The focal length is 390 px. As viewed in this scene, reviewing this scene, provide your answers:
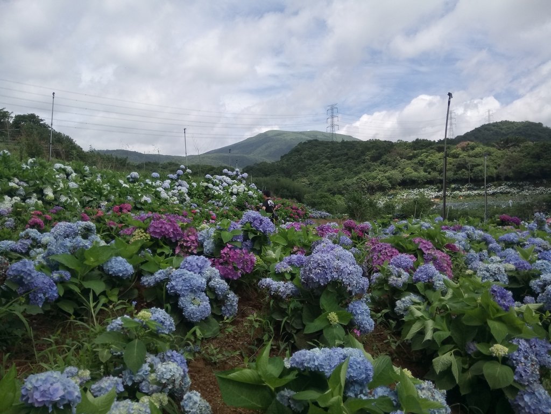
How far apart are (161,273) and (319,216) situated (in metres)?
12.9

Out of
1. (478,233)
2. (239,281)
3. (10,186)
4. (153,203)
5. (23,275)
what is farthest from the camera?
(153,203)

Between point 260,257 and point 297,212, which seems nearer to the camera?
point 260,257

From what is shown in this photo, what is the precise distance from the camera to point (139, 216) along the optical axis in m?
3.40

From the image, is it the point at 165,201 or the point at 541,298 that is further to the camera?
the point at 165,201

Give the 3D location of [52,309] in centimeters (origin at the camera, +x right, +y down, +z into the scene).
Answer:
(-125, 57, 221)

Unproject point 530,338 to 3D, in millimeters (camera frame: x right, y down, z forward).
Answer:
(1376, 709, 2117)

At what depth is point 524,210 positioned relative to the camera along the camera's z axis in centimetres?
1469

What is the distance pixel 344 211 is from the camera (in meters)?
16.2

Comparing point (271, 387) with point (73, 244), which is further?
point (73, 244)

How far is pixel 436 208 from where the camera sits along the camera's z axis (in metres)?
18.4

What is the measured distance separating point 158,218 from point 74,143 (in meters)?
22.0

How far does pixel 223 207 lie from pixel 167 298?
7021 mm

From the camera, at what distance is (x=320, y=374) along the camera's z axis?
1473 mm

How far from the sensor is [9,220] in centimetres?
402

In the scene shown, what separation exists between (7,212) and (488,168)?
96.2 ft

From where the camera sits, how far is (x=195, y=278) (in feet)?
7.11

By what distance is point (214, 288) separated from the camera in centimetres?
235

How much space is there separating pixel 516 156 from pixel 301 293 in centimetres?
2973

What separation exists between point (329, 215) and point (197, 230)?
40.4 ft

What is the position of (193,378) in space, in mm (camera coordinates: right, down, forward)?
(-409, 852, 1959)

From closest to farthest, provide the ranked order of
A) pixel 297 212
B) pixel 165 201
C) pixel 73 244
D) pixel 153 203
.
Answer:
pixel 73 244, pixel 153 203, pixel 165 201, pixel 297 212

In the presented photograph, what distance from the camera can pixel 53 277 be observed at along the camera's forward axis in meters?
2.09
